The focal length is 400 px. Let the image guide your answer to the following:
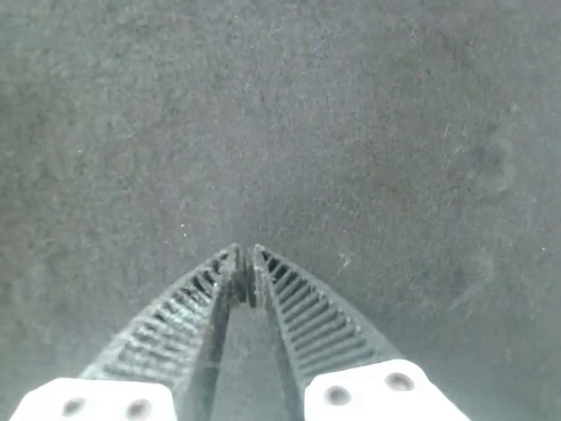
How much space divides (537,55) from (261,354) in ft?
0.52

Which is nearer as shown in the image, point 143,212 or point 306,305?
point 306,305

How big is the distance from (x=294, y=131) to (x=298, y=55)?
0.089ft

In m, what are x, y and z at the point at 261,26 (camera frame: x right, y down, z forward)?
(-0.005, -0.063, 0.142)

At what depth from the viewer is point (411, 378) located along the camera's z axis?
7.7 centimetres

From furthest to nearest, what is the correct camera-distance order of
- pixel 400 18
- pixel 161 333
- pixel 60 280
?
1. pixel 400 18
2. pixel 60 280
3. pixel 161 333

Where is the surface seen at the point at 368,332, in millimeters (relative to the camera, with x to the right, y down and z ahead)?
(21, 29, 90)

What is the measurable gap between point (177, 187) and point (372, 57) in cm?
8.6

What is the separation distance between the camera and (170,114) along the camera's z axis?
136mm

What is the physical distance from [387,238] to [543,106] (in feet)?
0.28

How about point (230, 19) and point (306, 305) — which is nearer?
point (306, 305)

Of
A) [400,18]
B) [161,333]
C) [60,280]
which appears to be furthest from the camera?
[400,18]

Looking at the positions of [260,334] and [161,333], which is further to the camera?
[260,334]

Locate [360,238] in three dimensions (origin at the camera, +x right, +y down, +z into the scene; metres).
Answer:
(0.031, 0.012, 0.147)

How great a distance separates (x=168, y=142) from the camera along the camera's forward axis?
136 mm

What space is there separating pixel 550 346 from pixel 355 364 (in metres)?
0.12

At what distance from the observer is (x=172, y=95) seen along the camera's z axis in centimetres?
13.7

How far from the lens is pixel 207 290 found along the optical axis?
10.5 centimetres

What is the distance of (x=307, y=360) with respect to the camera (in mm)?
84

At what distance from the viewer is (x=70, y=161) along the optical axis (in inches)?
5.16

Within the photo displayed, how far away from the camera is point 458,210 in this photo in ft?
0.50

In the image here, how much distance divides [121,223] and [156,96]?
44 millimetres

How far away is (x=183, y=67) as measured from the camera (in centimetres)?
13.7
